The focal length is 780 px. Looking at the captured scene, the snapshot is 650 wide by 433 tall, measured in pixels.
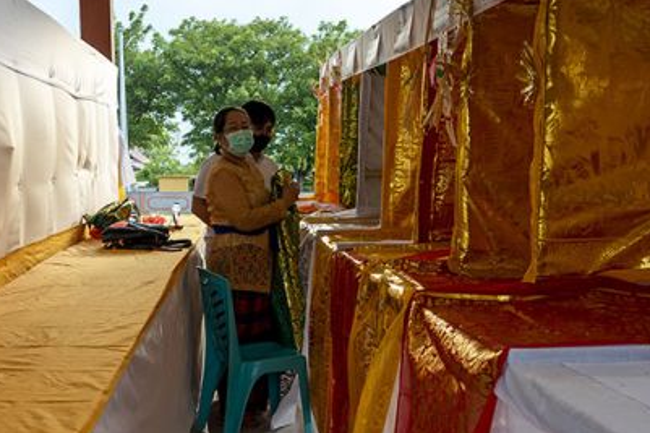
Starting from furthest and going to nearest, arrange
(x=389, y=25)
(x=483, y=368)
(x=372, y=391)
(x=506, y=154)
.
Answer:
(x=389, y=25)
(x=506, y=154)
(x=372, y=391)
(x=483, y=368)

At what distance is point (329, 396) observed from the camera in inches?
113

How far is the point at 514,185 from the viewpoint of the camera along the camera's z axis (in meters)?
2.49

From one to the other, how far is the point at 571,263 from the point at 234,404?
1519 millimetres

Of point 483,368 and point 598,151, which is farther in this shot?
point 598,151

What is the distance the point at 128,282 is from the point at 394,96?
154 cm

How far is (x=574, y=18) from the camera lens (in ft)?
6.82

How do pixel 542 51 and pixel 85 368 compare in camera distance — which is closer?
pixel 85 368

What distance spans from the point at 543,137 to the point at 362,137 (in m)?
2.56

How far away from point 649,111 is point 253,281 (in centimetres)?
162

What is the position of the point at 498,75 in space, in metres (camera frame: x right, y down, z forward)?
(0.52, -0.42, 2.49)

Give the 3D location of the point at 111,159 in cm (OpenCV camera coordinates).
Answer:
(-155, -41, 564)

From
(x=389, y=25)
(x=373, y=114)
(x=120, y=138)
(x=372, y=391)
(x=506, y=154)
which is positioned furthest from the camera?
(x=120, y=138)

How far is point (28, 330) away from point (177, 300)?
106cm

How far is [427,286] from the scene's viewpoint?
2.09 meters

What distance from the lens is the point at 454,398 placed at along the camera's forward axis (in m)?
1.61

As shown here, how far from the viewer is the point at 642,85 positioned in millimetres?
2120

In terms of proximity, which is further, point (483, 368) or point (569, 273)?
point (569, 273)

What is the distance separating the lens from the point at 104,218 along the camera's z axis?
4.49 m

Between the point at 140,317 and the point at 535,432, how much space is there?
129cm

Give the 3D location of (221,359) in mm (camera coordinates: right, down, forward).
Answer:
(-439, 603, 3245)

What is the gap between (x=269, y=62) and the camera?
34.5 ft

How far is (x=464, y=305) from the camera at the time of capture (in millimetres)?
1951
